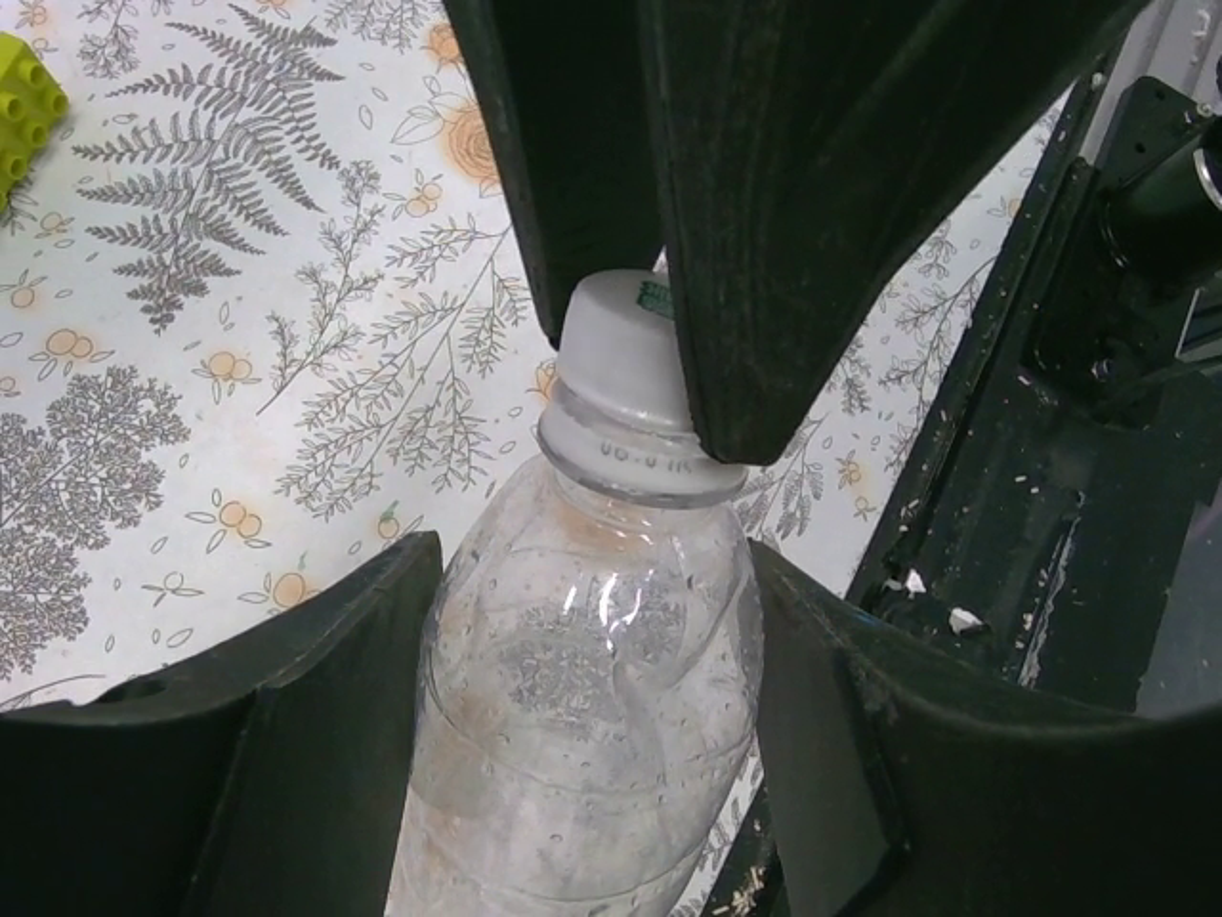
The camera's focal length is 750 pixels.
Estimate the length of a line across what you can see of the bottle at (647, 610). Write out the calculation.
Real span ≈ 5.1 cm
Edges: (443, 584), (760, 625)
Span in the image = √((760 - 443)² + (625 - 584)²) = 320 px
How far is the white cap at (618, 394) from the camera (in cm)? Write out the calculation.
Real span ≈ 3.0 cm
Edges: (576, 290), (661, 498)
Span in the image = √((661 - 576)² + (498 - 290)²) = 225 px
Depth = focal length × real span / span in the image = 750 × 3.0 / 225 = 10.0 cm
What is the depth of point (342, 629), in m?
0.10
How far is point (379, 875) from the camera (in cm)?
11.1
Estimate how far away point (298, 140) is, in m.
0.32
